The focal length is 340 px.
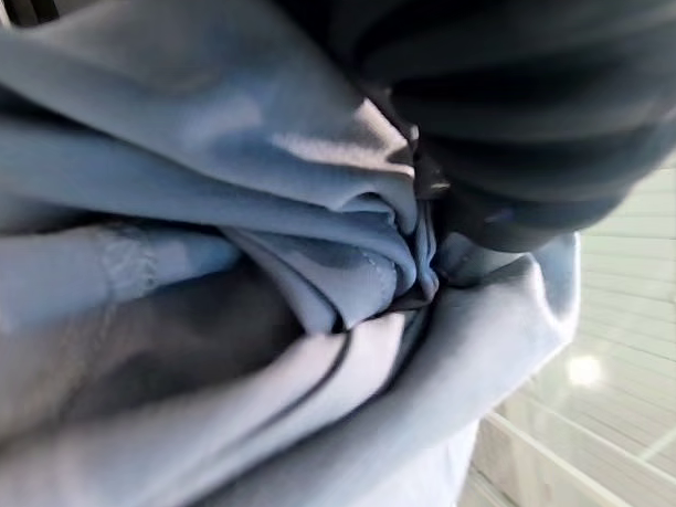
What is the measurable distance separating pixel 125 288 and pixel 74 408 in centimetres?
2.6

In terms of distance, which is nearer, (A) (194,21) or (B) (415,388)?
(A) (194,21)

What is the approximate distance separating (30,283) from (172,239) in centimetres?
2.4

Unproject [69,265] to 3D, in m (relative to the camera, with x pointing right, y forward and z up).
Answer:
(-0.049, 0.065, -0.002)

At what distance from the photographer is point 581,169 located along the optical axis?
0.069m

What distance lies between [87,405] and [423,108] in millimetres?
91

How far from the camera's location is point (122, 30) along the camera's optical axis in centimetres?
6.6

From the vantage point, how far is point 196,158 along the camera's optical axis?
0.228ft

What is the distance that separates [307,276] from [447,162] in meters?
0.042

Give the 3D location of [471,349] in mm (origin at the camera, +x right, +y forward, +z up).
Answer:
(40, 101, -29)

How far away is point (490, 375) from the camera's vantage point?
0.104m

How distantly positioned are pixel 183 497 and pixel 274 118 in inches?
3.26

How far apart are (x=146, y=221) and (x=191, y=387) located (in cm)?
3.8

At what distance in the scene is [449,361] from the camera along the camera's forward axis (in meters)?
0.099

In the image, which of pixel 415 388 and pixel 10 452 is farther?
pixel 415 388

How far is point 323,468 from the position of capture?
0.264ft

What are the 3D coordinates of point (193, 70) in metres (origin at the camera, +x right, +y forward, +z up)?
(-0.027, 0.069, 0.035)

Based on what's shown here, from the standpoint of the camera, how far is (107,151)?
66 millimetres

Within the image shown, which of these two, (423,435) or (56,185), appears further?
(423,435)

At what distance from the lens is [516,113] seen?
0.062m

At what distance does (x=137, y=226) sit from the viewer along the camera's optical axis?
0.074 metres
